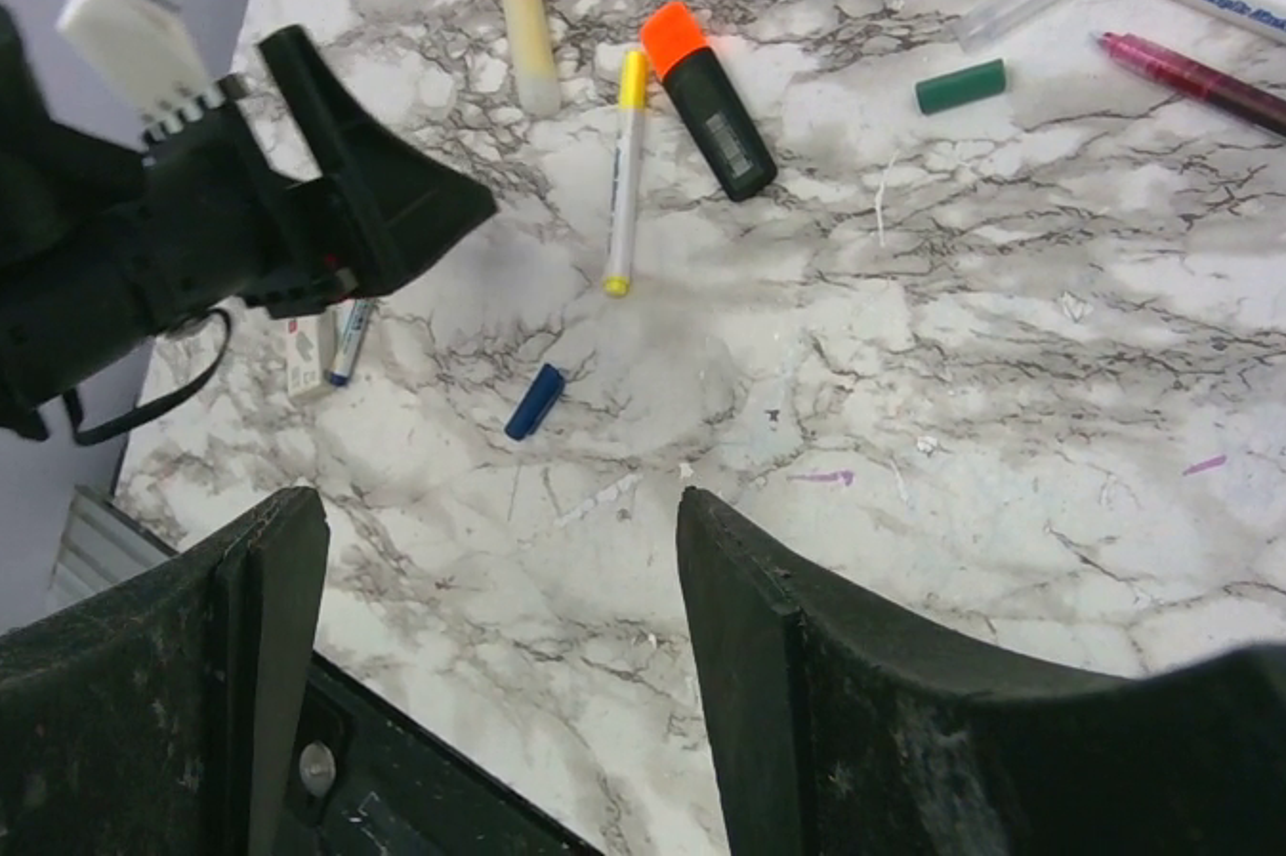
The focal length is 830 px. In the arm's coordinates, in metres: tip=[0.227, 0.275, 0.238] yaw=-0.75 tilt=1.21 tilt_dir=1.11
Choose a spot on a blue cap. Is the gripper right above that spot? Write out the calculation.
Blue cap: pixel (542, 397)
Going straight down, the gripper lands at: (862, 559)
Error right in the image ≈ -0.144 m
Error up in the image ≈ 0.086 m
Image right, in the arm's axes = (cos(yaw), sin(yaw)) = (cos(-0.75), sin(-0.75)) = (0.732, -0.682)
Image up, in the arm's axes = (-sin(yaw), cos(yaw)) = (0.682, 0.732)
Move = error right · image right + error up · image up = -0.144 · (0.732, -0.682) + 0.086 · (0.682, 0.732) = (-0.047, 0.161) m
Goal = tip + move = (0.227, 0.275) + (-0.047, 0.161) = (0.180, 0.436) m
Distance to move = √((-0.047)² + 0.161²) = 0.168 m
Lined up (within 0.02 m)? 0.168 ≥ 0.02, so no
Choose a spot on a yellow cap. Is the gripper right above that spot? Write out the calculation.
Yellow cap: pixel (632, 84)
Going straight down, the gripper lands at: (862, 559)
Error right in the image ≈ -0.082 m
Error up in the image ≈ 0.235 m
Image right, in the arm's axes = (cos(yaw), sin(yaw)) = (cos(-0.75), sin(-0.75)) = (0.732, -0.682)
Image up, in the arm's axes = (-sin(yaw), cos(yaw)) = (0.682, 0.732)
Move = error right · image right + error up · image up = -0.082 · (0.732, -0.682) + 0.235 · (0.682, 0.732) = (0.100, 0.228) m
Goal = tip + move = (0.227, 0.275) + (0.100, 0.228) = (0.327, 0.503) m
Distance to move = √(0.100² + 0.228²) = 0.249 m
Lined up (within 0.02 m)? 0.249 ≥ 0.02, so no
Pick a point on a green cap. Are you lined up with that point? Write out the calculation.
Green cap: pixel (970, 84)
Going straight down, the gripper lands at: (862, 559)
Error right in the image ≈ 0.062 m
Error up in the image ≈ 0.175 m
Image right, in the arm's axes = (cos(yaw), sin(yaw)) = (cos(-0.75), sin(-0.75)) = (0.732, -0.682)
Image up, in the arm's axes = (-sin(yaw), cos(yaw)) = (0.682, 0.732)
Move = error right · image right + error up · image up = 0.062 · (0.732, -0.682) + 0.175 · (0.682, 0.732) = (0.165, 0.086) m
Goal = tip + move = (0.227, 0.275) + (0.165, 0.086) = (0.392, 0.361) m
Distance to move = √(0.165² + 0.086²) = 0.186 m
Lined up (within 0.02 m)? 0.186 ≥ 0.02, so no
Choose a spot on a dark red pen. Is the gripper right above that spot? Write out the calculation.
Dark red pen: pixel (1143, 56)
Going straight down, the gripper lands at: (862, 559)
Error right in the image ≈ 0.116 m
Error up in the image ≈ 0.165 m
Image right, in the arm's axes = (cos(yaw), sin(yaw)) = (cos(-0.75), sin(-0.75)) = (0.732, -0.682)
Image up, in the arm's axes = (-sin(yaw), cos(yaw)) = (0.682, 0.732)
Move = error right · image right + error up · image up = 0.116 · (0.732, -0.682) + 0.165 · (0.682, 0.732) = (0.197, 0.042) m
Goal = tip + move = (0.227, 0.275) + (0.197, 0.042) = (0.424, 0.317) m
Distance to move = √(0.197² + 0.042²) = 0.201 m
Lined up (within 0.02 m)? 0.201 ≥ 0.02, so no
